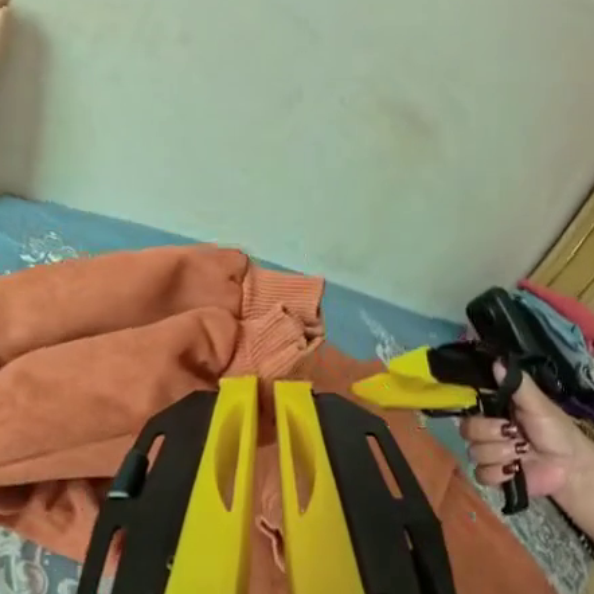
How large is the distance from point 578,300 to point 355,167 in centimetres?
181.3

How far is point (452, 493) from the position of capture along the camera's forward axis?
2.392 feet

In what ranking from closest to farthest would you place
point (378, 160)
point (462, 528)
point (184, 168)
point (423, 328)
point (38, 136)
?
point (462, 528), point (38, 136), point (184, 168), point (378, 160), point (423, 328)

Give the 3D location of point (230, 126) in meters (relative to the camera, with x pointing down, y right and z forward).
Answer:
(-0.523, -0.188, 1.107)

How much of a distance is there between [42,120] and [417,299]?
1.806 metres

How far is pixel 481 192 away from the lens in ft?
5.797

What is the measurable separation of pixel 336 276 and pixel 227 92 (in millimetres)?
863

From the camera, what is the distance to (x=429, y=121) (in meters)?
1.409

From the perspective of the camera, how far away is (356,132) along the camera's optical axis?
4.300ft

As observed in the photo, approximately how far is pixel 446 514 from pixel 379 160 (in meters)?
1.216

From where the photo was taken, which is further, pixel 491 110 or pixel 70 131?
pixel 491 110

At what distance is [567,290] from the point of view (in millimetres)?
2190

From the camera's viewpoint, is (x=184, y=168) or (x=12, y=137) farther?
(x=184, y=168)

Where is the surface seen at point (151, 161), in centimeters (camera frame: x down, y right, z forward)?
(-41.2, -41.0, 104.7)

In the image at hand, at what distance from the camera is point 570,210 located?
2.258 meters

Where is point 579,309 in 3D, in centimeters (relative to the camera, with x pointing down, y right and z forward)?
(-2.2, 147.1, 169.3)

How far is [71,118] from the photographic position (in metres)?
0.869

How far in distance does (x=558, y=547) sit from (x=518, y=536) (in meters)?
0.252

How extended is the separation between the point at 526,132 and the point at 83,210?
1944mm

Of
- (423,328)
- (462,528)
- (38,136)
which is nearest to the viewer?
(462,528)

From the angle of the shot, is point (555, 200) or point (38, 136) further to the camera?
point (555, 200)

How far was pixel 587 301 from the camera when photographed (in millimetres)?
2072

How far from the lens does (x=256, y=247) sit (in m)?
1.380
